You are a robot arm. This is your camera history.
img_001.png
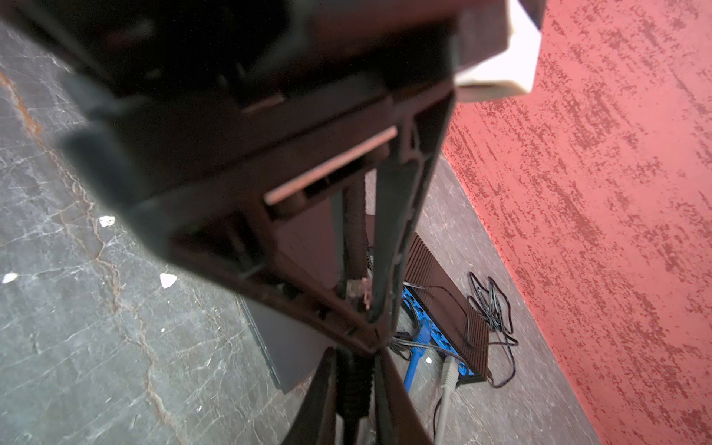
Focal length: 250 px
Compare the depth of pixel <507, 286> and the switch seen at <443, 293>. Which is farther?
Pixel <507, 286>.
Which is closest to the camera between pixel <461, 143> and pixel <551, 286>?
Pixel <551, 286>.
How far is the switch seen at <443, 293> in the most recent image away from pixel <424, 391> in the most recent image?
Approximately 9.0 cm.
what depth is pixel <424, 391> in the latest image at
Approximately 24.0 cm.
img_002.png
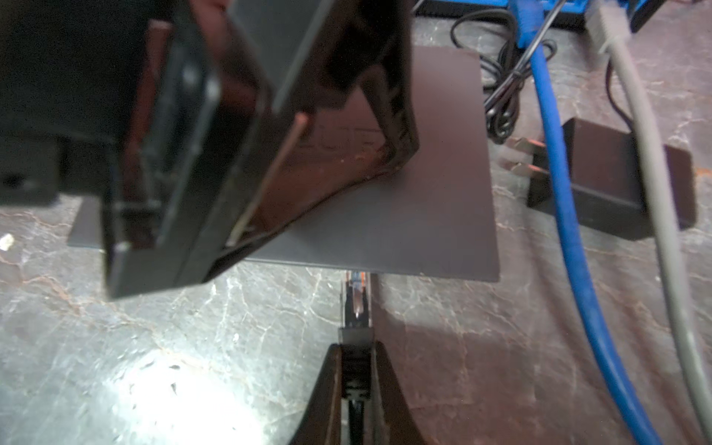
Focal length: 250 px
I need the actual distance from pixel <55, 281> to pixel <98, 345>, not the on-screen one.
Approximately 3.6 cm.
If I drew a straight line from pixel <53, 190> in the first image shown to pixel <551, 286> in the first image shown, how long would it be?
Approximately 60.3 cm.
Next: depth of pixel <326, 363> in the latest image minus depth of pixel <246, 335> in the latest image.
Approximately -2.4 cm.
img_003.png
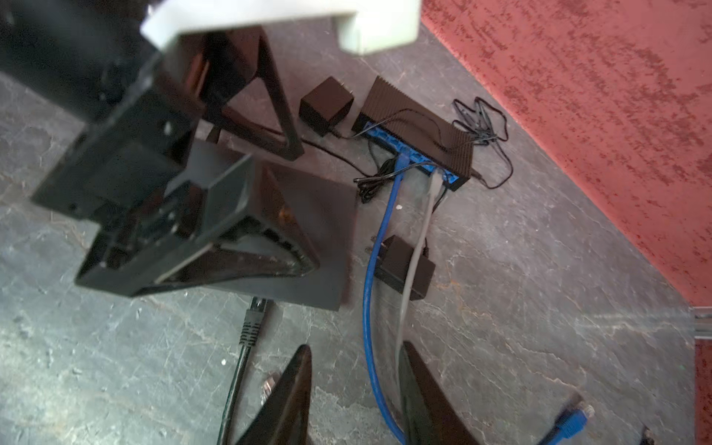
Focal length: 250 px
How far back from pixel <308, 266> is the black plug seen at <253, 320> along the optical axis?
Approximately 4.3 cm.
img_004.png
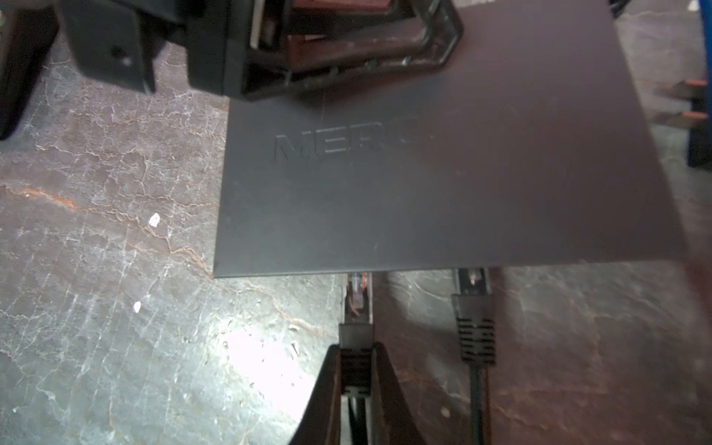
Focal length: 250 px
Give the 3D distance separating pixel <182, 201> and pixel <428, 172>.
Approximately 13.5 cm.
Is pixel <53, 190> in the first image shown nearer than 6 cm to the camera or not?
No.
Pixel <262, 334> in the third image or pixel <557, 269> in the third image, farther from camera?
Pixel <557, 269> in the third image.
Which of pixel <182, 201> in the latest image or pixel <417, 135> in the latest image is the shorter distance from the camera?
Pixel <417, 135> in the latest image.
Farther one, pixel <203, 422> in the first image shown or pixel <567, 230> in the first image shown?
Pixel <567, 230> in the first image shown.
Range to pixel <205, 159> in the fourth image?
Approximately 14.7 cm.
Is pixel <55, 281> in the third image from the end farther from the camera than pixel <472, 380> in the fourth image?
Yes.
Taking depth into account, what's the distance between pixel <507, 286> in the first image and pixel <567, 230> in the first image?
Approximately 12.4 cm.
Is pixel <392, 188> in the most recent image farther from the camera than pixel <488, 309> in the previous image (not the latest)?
No.
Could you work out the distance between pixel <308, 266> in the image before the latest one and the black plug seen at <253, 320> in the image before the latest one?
Approximately 7.7 cm.
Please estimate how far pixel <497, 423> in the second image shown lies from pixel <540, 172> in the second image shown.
Approximately 10.2 cm.
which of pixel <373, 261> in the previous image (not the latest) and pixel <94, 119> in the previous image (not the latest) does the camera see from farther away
Pixel <373, 261> in the previous image (not the latest).
